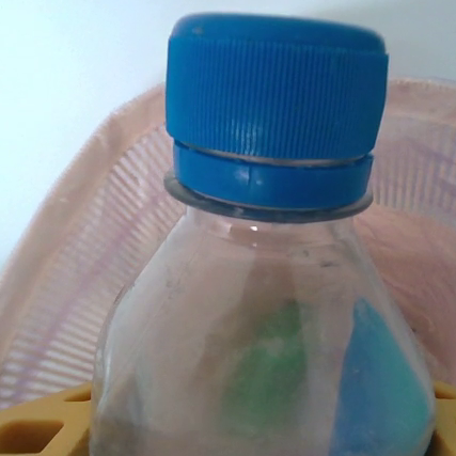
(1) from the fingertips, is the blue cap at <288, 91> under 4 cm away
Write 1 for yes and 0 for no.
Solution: 0
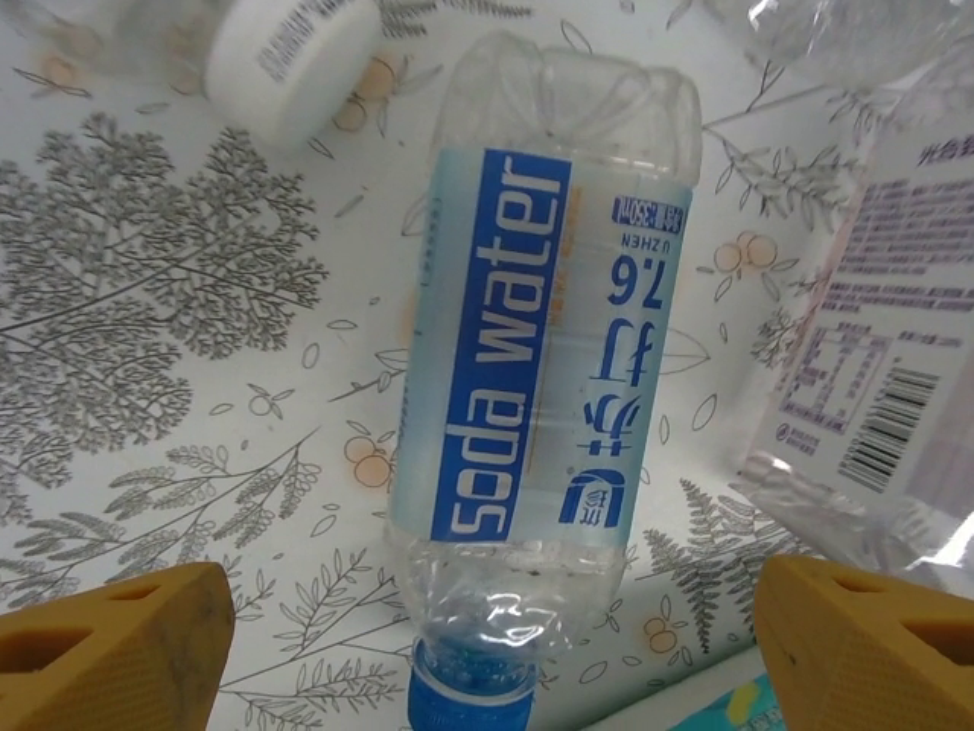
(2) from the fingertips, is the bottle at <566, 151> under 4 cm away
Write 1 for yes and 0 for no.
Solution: 0
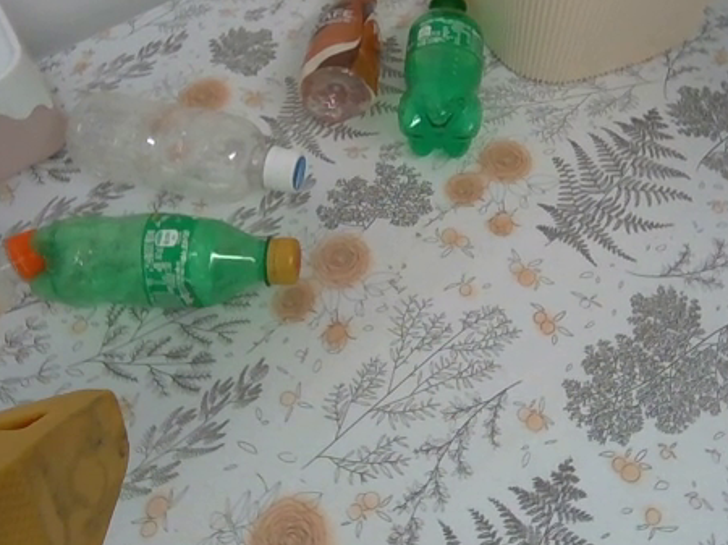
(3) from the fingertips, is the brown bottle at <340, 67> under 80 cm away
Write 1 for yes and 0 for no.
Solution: 1
